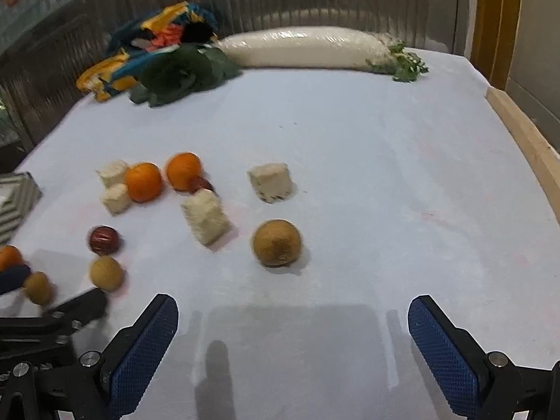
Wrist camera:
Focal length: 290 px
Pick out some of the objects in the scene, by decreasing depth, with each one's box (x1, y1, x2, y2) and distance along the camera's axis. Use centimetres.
white radish: [217, 26, 393, 70]; 37.3 cm
green leafy vegetable: [130, 44, 240, 107]; 36.7 cm
green leafy vegetable: [367, 41, 429, 82]; 35.1 cm
white tofu cube: [97, 160, 128, 189]; 23.0 cm
small orange fruit: [166, 152, 202, 191]; 21.1 cm
small orange fruit: [125, 163, 164, 203]; 20.6 cm
white tofu cube: [101, 183, 132, 215]; 20.5 cm
brown round fruit: [188, 176, 215, 195]; 20.4 cm
white tofu cube: [248, 163, 292, 203]; 19.6 cm
brown round fruit: [88, 226, 121, 256]; 17.5 cm
white tofu cube: [182, 189, 231, 246]; 16.9 cm
brown round fruit: [252, 219, 302, 267]; 15.4 cm

